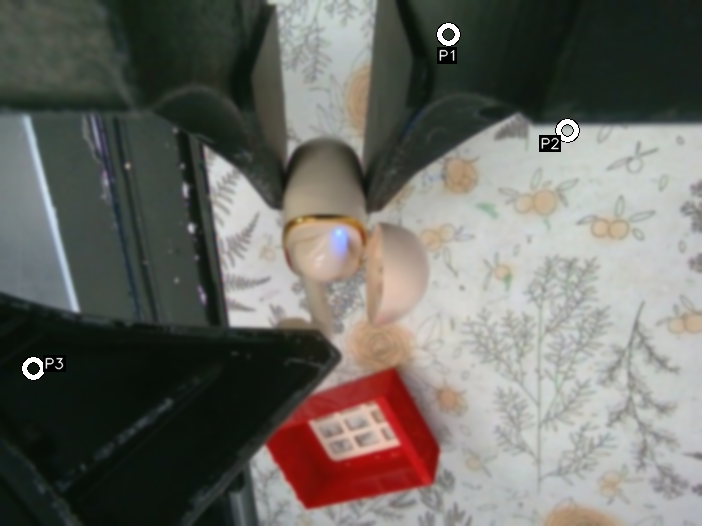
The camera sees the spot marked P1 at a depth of 2.2 inches.
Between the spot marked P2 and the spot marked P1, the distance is 8.0 inches.
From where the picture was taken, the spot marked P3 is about 4.1 inches away.
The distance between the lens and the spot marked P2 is 9.1 inches.
